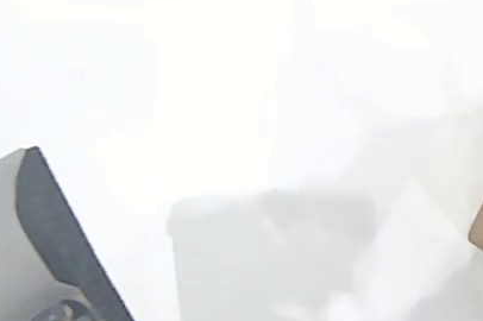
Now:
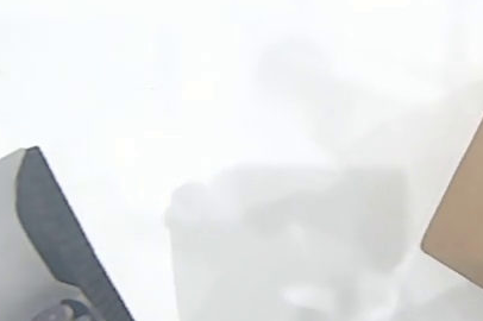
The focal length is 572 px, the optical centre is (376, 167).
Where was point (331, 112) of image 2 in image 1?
[352, 126]
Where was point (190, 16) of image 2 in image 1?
[227, 25]
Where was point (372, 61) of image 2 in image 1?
[394, 81]
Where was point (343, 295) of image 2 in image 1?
[352, 300]
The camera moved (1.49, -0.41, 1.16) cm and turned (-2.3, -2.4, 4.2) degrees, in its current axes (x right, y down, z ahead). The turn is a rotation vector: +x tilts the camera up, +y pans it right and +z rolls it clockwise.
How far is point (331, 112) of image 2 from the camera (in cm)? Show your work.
Match in image 1: (352, 126)
Lens distortion: small
Corrected for the turn = (352, 126) rotated by (2.3, 2.4, -4.2) degrees = (372, 104)
Parallax in x = 372 - 331 = 41 px
Pixels from centre = 372 - 376 = -4 px
Depth = (focal length * move right - pixels from centre * move ahead) / parallax = (572 * 1.49 - (-4) * 1.16) / 41 = (852.28 - (-4.64)) / 41 = 856.92 / 41 = 20.9 cm
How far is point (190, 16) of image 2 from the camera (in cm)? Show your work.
Match in image 1: (227, 25)
Lens distortion: small
Corrected for the turn = (227, 25) rotated by (2.3, 2.4, -4.2) degrees = (240, 12)
Parallax in x = 240 - 190 = 50 px
Pixels from centre = 240 - 376 = -136 px
Depth = (focal length * move right - pixels from centre * move ahead) / parallax = (572 * 1.49 - (-136) * 1.16) / 50 = (852.28 - (-157.76)) / 50 = 1010.04 / 50 = 20.2 cm
